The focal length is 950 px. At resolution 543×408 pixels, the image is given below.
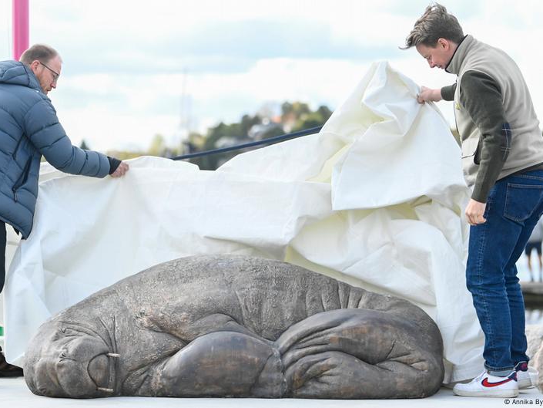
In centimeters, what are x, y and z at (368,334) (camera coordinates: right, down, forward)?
(47, 63, 462)

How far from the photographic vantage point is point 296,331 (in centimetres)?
466

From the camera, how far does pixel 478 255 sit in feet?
15.3

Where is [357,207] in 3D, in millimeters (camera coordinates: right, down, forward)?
(477, 21, 5276)

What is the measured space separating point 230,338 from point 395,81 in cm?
191

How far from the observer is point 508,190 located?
4.64 meters

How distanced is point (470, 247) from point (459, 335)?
530mm

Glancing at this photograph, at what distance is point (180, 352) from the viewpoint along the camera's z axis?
457 centimetres

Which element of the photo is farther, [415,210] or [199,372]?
[415,210]

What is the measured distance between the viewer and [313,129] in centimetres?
596

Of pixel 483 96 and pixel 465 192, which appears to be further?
pixel 465 192

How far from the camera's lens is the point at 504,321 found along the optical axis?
4679mm

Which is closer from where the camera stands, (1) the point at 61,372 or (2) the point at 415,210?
(1) the point at 61,372

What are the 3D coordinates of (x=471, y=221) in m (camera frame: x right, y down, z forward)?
(0.95, 0.08, 4.55)

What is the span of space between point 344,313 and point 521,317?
0.98 metres

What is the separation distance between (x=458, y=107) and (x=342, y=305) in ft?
3.87

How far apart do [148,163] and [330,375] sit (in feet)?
6.10

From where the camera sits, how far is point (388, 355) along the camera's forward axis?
4.67m

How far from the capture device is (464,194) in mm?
5341

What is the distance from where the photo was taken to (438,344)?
16.0ft

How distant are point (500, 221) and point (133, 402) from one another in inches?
77.2
